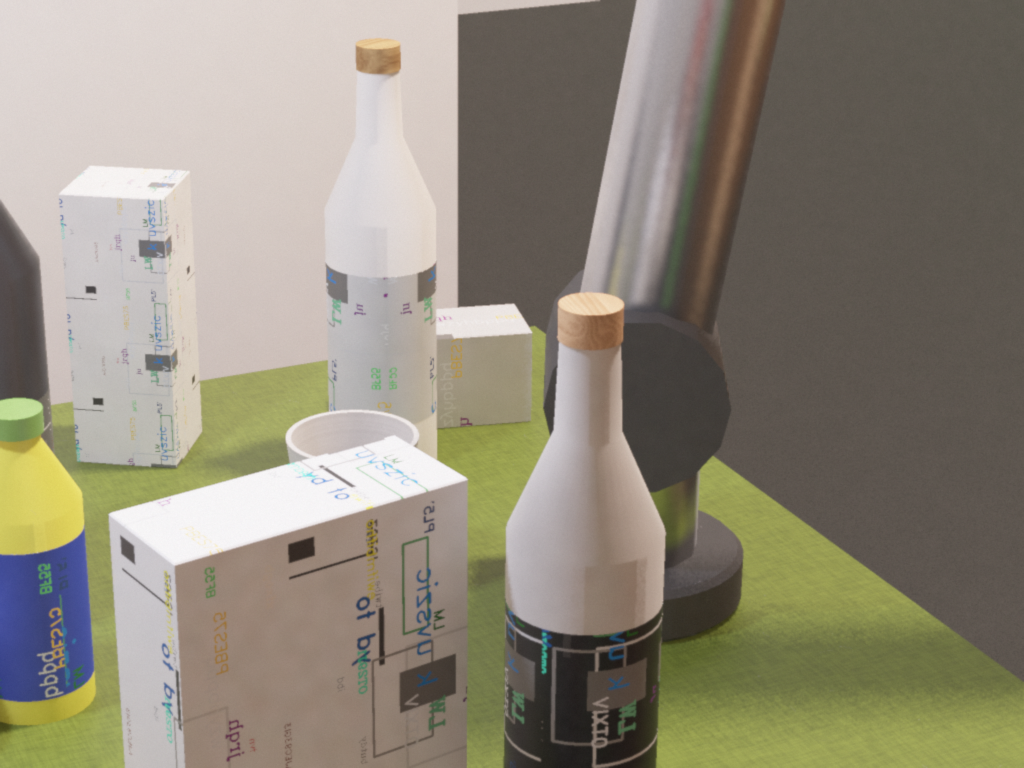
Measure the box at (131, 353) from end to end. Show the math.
Real size ~ 20.8 cm
Endpoints: (123, 168), (137, 465)
Size in the image = sqrt((137 - 123)**2 + (465 - 168)**2) = 297 px
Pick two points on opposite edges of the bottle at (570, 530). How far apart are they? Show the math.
Real size ~ 7.4 cm
Endpoints: (506, 529), (664, 532)
Size in the image = sqrt((664 - 506)**2 + (532 - 529)**2) = 158 px
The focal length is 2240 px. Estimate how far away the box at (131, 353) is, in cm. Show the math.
Depth = focal length * real size / size in the image = 2240 * 20.8 / 297 = 156.9 cm
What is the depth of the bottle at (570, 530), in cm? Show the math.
Depth = focal length * real size / size in the image = 2240 * 7.4 / 158 = 104.9 cm
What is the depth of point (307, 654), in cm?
103.6
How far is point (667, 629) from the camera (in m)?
1.346
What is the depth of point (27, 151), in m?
1.797
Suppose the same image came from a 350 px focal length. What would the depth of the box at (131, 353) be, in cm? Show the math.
Depth = focal length * real size / size in the image = 350 * 20.8 / 297 = 24.5 cm
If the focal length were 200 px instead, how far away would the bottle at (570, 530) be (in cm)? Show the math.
Depth = focal length * real size / size in the image = 200 * 7.4 / 158 = 9.4 cm
